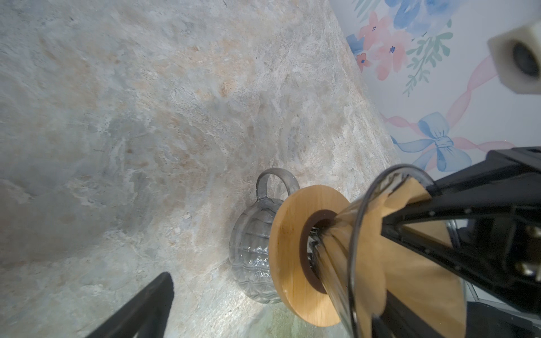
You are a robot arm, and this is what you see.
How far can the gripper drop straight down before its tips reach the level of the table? The fingertips are 137 mm off the table.
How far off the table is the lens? The lens's height over the table is 228 mm.
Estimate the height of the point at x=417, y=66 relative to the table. Relative to the table, the height of the point at x=417, y=66 is 84 mm.
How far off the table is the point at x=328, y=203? Measured up from the table, the point at x=328, y=203 is at 110 mm.
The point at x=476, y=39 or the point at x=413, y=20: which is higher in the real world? The one that's higher is the point at x=476, y=39.
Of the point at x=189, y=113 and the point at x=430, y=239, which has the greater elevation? Of the point at x=189, y=113 and the point at x=430, y=239, the point at x=430, y=239 is higher.
